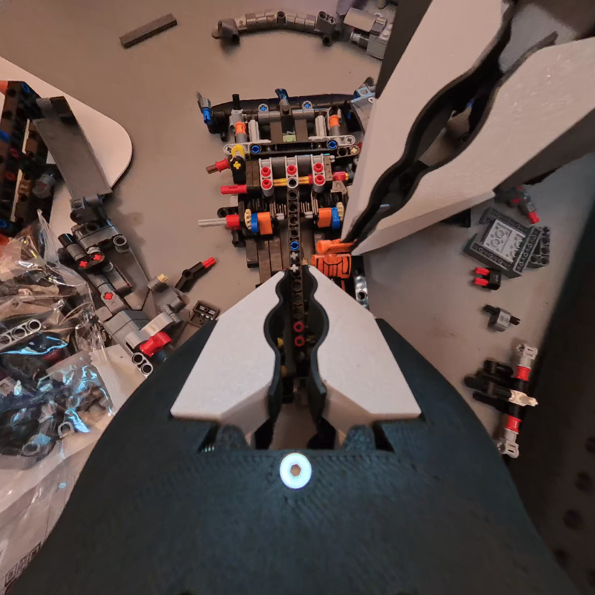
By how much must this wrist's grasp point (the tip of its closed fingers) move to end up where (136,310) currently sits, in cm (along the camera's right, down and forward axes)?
(-10.5, 2.4, 1.0)

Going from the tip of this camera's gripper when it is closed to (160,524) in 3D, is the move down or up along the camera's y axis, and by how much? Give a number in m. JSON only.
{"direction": "down", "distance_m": 0.054}

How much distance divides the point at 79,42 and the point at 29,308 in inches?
8.78

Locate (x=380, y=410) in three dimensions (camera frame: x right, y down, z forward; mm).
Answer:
(21, 29, 64)

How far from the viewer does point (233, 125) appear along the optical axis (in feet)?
0.56

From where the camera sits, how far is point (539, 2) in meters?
0.08

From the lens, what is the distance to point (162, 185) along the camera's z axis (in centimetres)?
18.7

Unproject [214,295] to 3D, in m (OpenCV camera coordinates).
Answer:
(-0.058, -0.001, 0.176)

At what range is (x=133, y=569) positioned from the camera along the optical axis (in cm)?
3.8

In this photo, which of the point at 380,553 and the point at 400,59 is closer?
the point at 380,553

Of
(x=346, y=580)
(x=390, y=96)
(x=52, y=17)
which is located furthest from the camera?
(x=52, y=17)

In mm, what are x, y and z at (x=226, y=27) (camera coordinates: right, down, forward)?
(-56, -210, 194)

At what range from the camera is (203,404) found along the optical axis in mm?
65

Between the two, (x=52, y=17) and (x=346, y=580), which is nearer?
(x=346, y=580)

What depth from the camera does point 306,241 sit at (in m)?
0.17

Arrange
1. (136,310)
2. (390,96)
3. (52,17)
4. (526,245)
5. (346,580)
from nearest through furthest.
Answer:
1. (346,580)
2. (390,96)
3. (136,310)
4. (526,245)
5. (52,17)

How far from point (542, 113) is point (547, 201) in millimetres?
168

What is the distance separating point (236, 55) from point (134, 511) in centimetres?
29.0

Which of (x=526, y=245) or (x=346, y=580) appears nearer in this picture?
(x=346, y=580)

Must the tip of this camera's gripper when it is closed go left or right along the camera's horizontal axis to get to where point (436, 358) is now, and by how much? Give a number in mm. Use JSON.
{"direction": "right", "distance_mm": 98}

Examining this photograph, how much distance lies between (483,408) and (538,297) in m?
0.09

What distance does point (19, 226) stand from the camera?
0.16m

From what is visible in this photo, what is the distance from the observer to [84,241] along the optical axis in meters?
0.16

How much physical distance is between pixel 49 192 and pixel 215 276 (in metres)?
0.12

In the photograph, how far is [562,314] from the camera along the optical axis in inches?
6.96

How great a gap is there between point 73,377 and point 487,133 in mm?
226

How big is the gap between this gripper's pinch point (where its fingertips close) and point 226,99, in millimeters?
162
